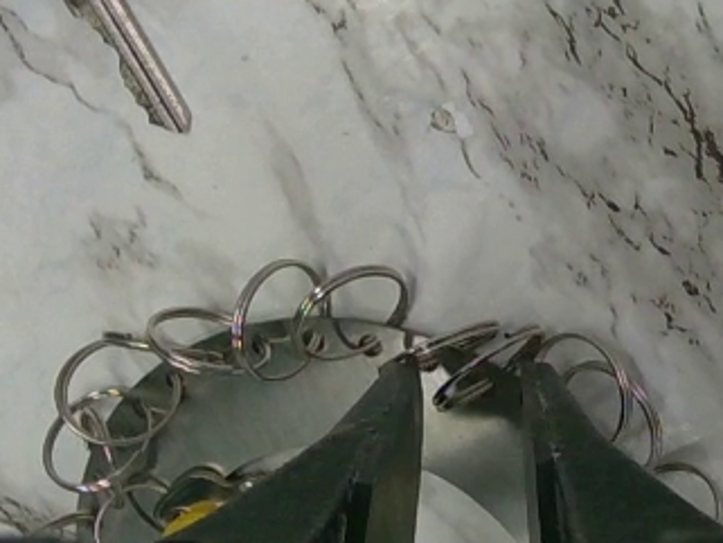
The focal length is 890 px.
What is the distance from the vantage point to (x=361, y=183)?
0.531 feet

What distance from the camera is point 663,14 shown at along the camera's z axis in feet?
0.437

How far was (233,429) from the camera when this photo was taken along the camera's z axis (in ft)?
0.618

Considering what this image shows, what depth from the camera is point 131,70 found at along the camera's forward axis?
17.2cm

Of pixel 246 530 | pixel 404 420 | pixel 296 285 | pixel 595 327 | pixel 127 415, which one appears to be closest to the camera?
pixel 246 530

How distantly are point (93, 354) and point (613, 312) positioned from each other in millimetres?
111

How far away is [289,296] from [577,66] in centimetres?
7.1

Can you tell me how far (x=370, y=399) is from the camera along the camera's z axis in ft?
0.423

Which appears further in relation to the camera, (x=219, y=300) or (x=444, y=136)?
(x=219, y=300)

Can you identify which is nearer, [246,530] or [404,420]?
[246,530]

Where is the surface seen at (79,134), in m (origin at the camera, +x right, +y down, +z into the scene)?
(-0.054, -0.027, 0.182)

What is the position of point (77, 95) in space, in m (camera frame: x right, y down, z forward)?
(-0.053, -0.034, 0.179)

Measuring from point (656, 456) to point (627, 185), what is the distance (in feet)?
0.166

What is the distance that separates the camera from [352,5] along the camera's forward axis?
152mm

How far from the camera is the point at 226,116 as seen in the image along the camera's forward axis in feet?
0.551

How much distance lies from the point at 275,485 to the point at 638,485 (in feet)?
0.126

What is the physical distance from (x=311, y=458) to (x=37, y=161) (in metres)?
0.110

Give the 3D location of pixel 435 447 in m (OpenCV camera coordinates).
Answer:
(0.015, 0.034, 0.173)

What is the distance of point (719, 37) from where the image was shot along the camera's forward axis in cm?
13.1

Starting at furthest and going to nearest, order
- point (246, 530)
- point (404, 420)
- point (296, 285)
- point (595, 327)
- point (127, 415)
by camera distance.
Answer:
point (127, 415) → point (296, 285) → point (595, 327) → point (404, 420) → point (246, 530)

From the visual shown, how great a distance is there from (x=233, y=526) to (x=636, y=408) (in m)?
0.092

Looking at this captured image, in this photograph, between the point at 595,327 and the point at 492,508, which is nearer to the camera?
the point at 595,327

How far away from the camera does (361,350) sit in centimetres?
17.1
